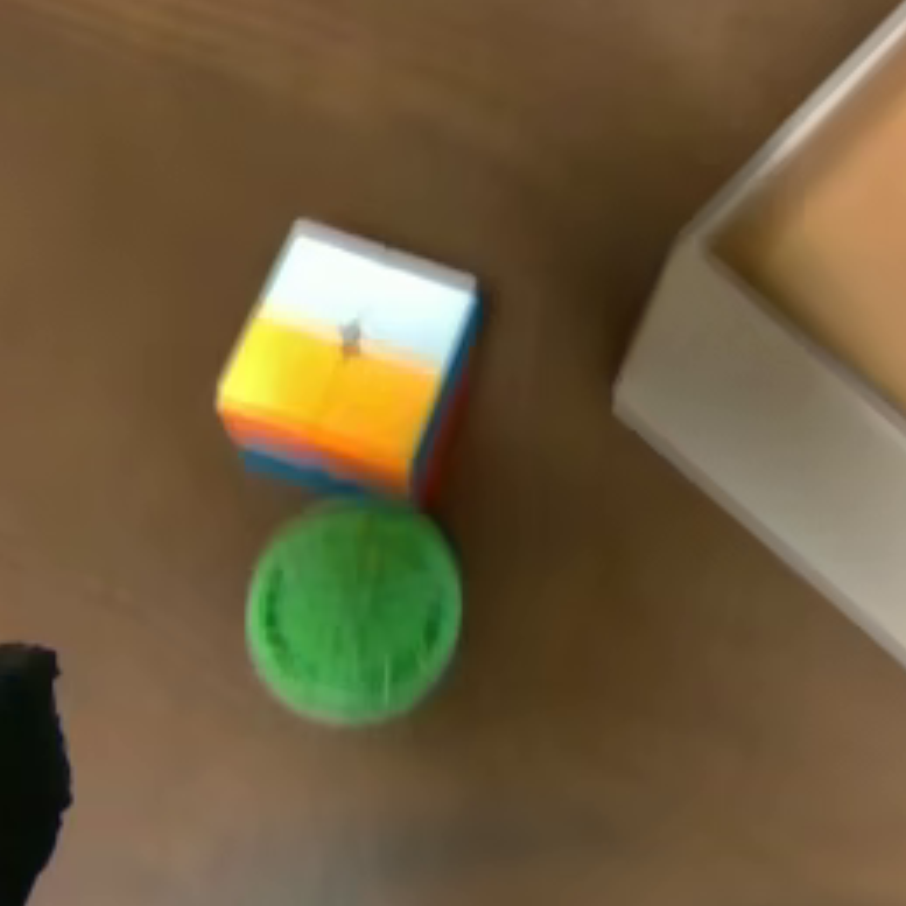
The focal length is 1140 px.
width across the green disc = 0.05 meters
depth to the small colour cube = 0.27 meters
